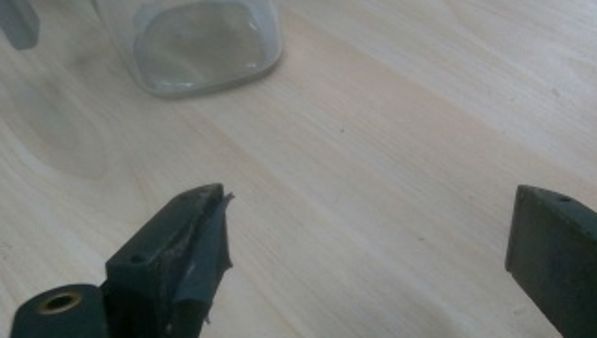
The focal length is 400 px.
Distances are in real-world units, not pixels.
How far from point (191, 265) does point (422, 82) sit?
14.8 cm

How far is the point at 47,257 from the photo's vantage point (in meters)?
0.15

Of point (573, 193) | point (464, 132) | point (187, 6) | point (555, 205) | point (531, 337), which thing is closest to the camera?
point (555, 205)

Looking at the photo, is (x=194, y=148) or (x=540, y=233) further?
(x=194, y=148)

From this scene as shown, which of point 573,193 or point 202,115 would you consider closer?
point 573,193

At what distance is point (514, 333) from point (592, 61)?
5.82 inches

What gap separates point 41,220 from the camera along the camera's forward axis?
158mm

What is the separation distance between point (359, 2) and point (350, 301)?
167mm

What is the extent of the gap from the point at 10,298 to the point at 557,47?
0.848ft

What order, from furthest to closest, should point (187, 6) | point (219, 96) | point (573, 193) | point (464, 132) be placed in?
point (187, 6), point (219, 96), point (464, 132), point (573, 193)

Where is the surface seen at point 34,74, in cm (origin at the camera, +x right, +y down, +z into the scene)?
(-12.7, -4.5, 20.5)

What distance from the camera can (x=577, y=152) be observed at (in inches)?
6.27

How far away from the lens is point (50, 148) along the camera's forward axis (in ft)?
0.58

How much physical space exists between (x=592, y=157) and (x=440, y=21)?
103mm

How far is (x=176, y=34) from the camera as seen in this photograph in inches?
8.55

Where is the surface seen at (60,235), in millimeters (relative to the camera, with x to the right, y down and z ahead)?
(-87, 25, 154)

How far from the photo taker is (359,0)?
0.744ft

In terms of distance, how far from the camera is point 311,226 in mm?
149

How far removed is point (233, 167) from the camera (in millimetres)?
166

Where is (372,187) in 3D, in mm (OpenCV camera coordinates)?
(29, 7, 156)

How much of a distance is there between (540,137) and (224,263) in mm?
144

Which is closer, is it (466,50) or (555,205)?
(555,205)

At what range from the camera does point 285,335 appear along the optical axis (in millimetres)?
127
